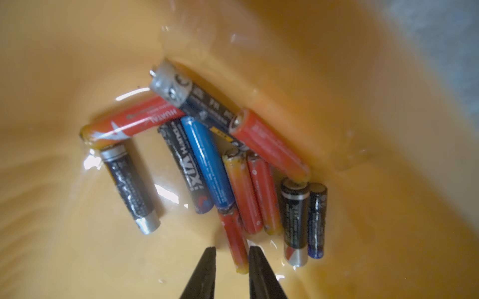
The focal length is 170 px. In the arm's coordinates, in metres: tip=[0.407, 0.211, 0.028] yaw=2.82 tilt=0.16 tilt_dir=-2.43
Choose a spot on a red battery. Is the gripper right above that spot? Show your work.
Red battery: at (236, 240)
Going straight down, the gripper lands at: (232, 254)
Offset right in the picture ≈ 0.001 m
Offset up in the picture ≈ 0.010 m
Picture right, in the arm's axes = (cos(yaw), sin(yaw)) = (cos(2.82), sin(2.82)) = (-0.949, 0.316)
Picture up, in the arm's axes = (-sin(yaw), cos(yaw)) = (-0.316, -0.949)
Move = offset right × picture right + offset up × picture up = 0.001 × (-0.949, 0.316) + 0.010 × (-0.316, -0.949) = (-0.004, -0.009) m
Target = tip + move = (0.407, 0.211) + (-0.004, -0.009) = (0.403, 0.202) m
Length of the move = √((-0.004)² + (-0.009)²) = 0.010 m
Lined up (within 0.02 m)? 0.010 < 0.02, so yes
